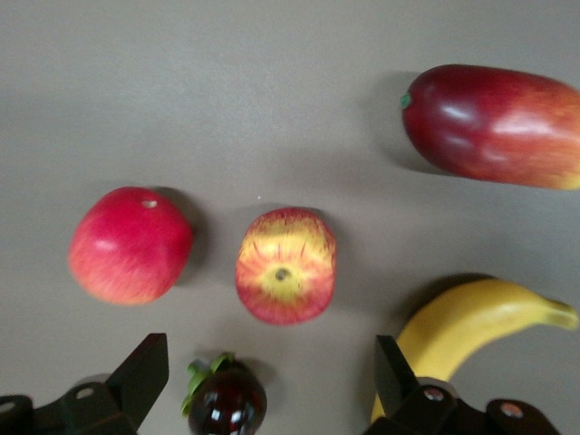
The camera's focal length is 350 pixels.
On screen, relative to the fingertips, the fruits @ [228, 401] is lower.
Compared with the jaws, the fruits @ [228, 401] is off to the left.
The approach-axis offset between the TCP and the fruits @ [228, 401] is 3.4 inches.
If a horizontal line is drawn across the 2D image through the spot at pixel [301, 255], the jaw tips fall below it.
